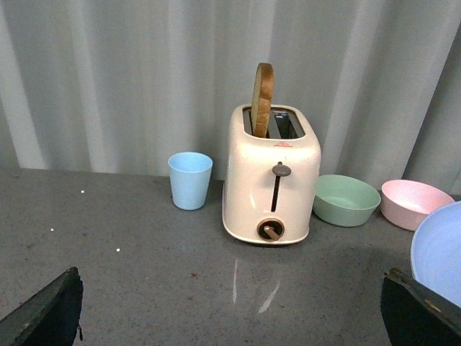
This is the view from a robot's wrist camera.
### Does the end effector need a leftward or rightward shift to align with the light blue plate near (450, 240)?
right

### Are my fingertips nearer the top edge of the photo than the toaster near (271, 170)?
no

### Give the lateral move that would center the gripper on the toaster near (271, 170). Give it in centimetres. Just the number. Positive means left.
-9.0

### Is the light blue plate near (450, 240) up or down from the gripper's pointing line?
down

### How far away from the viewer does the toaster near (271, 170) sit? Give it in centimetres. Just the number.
48.1

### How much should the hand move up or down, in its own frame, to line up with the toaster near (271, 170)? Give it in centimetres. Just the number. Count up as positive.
-13.1

